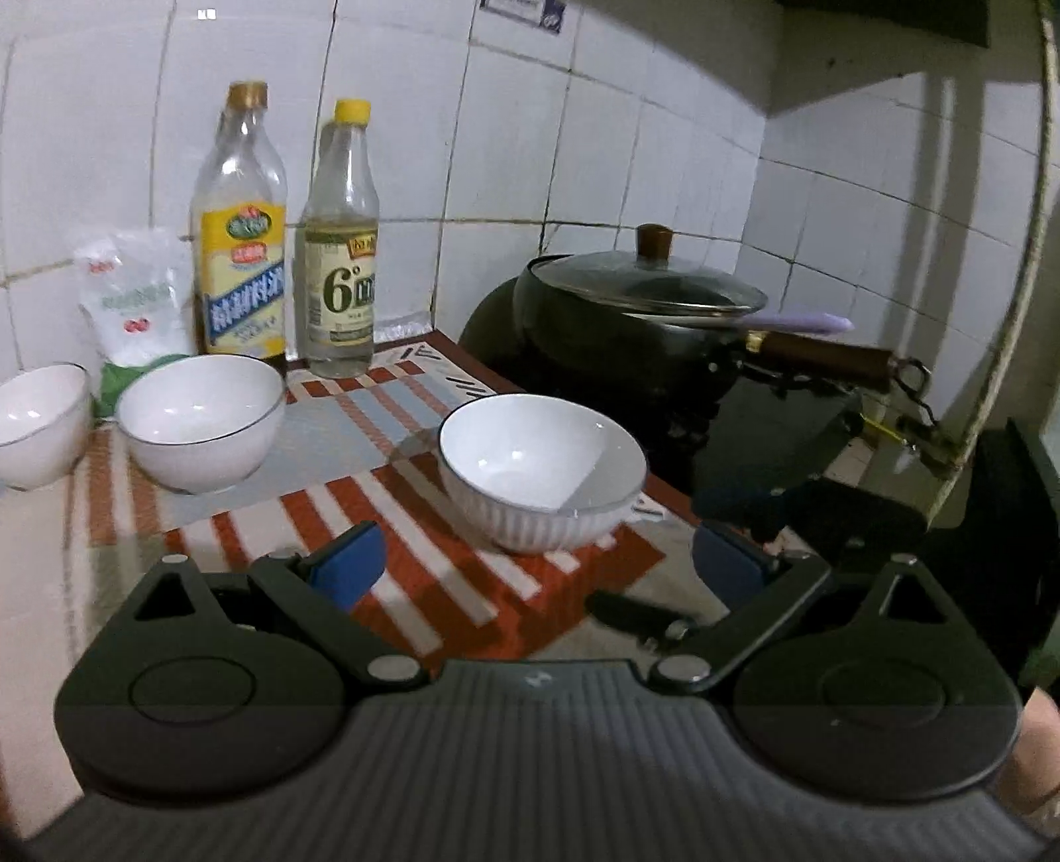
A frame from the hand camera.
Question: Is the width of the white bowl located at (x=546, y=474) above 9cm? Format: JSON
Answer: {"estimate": true}

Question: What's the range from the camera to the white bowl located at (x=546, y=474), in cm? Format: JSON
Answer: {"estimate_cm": 31.6}

